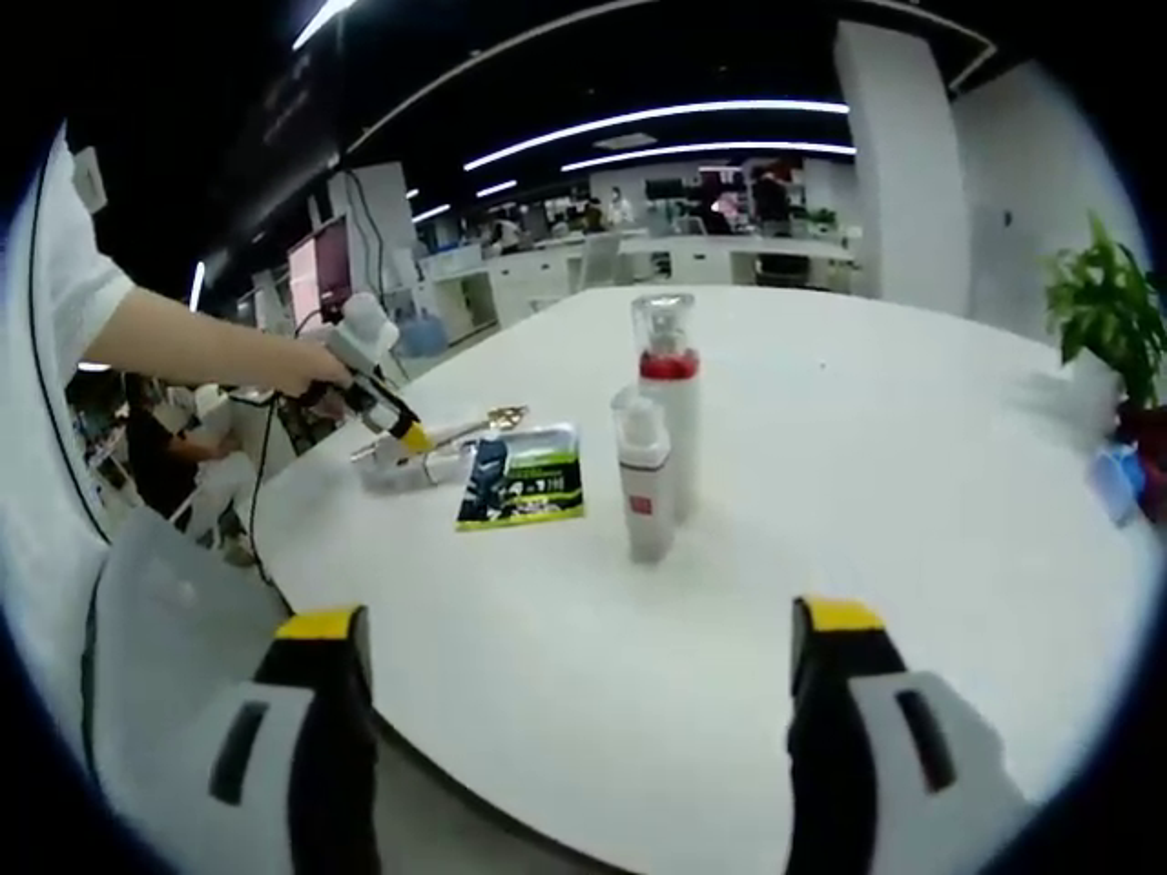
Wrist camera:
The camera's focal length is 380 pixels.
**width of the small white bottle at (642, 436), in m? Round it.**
0.03 metres

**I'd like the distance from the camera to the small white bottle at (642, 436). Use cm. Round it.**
22 centimetres

